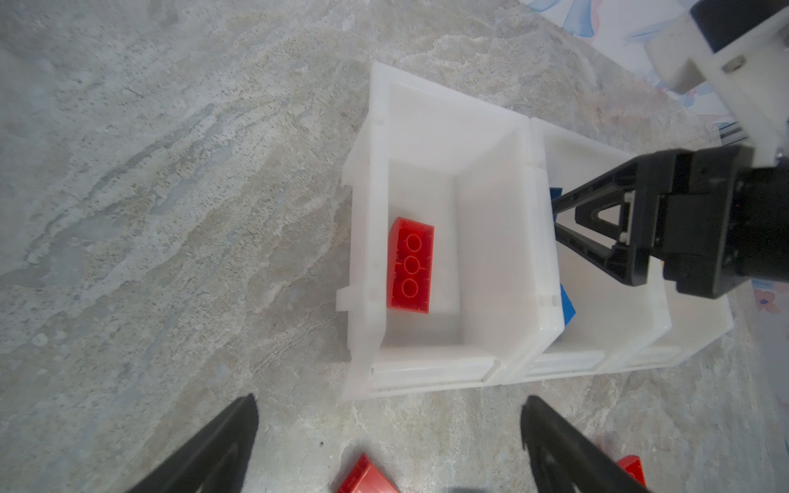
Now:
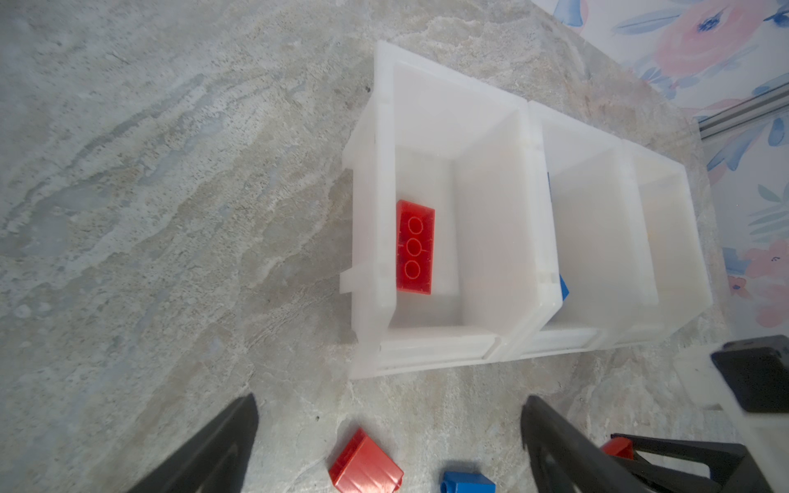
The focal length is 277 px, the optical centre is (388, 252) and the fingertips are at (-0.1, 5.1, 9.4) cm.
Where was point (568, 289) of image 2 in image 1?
[575, 309]
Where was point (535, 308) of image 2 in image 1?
[535, 332]
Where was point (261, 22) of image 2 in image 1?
[269, 51]
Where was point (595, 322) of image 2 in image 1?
[604, 344]
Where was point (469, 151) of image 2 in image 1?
[472, 168]
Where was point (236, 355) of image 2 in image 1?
[241, 380]
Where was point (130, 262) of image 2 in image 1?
[141, 290]
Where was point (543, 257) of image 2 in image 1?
[543, 279]
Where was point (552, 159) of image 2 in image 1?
[557, 175]
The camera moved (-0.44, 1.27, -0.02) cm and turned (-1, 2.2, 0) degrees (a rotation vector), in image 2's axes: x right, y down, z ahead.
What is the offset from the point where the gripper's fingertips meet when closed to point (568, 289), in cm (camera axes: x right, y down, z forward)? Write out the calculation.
Match in image 1: (575, 309)
Lens distortion: small, but non-square pixels can throw off triangulation
Estimated depth ≈ 28.2 cm
Right of the camera ≈ 18.4 cm
Down from the camera ≈ 3.5 cm
From the fingertips = (right, down, depth) - fingertips = (18.4, 3.5, 28.2) - (-0.1, 5.1, 9.4) = (18.5, -1.6, 18.8) cm
Between the fingers? no
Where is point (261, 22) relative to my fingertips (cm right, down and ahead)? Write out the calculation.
Match in image 1: (269, 51)
Lens distortion: small, but non-square pixels can throw off triangulation
Estimated depth ≈ 21.4 cm
Right of the camera ≈ -9.9 cm
Down from the camera ≈ -16.6 cm
From the fingertips = (right, down, depth) - fingertips = (-9.9, -16.6, 21.4) - (-0.1, 5.1, 9.4) = (-9.8, -21.7, 12.0) cm
Between the fingers? no
